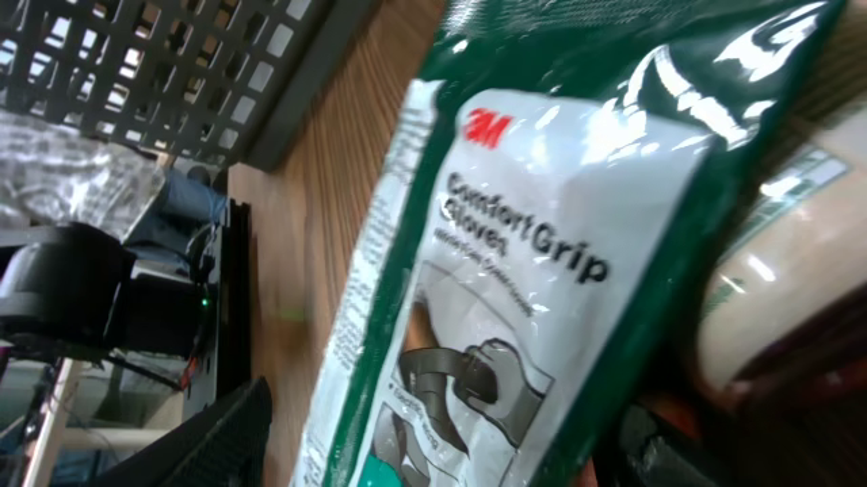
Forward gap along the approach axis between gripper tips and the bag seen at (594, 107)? 2.1 centimetres.
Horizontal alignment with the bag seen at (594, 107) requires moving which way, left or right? Right.
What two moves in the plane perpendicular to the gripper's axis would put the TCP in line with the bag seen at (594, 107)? 3.3 centimetres right, 5.9 centimetres up.
